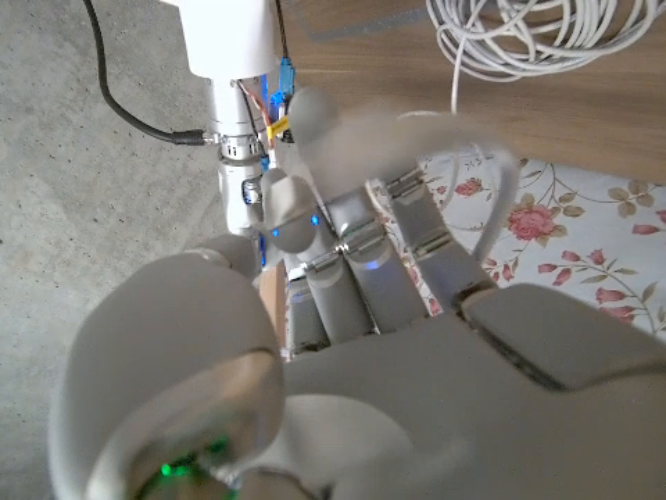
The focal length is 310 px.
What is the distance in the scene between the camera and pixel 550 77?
40.1 cm

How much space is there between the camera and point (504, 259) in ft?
1.647

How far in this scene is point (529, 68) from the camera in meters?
0.372

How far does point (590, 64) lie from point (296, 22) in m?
0.517

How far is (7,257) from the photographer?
60.6cm

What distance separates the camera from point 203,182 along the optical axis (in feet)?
2.628

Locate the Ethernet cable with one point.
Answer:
(457,175)

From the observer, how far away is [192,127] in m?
0.743

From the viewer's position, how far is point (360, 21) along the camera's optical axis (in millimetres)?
532

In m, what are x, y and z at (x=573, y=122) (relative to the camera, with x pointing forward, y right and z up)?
(0.434, 0.299, 0.146)

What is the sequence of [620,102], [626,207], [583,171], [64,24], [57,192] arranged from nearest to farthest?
[620,102], [626,207], [583,171], [64,24], [57,192]

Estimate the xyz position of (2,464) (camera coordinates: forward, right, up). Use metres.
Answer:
(0.733, -0.925, -0.551)

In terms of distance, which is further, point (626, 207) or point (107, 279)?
point (107, 279)

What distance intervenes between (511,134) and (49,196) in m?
0.907

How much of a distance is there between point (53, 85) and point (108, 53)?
124mm

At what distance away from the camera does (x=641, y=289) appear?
39.4cm

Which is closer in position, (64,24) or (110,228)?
(64,24)

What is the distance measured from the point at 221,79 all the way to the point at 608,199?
506 mm
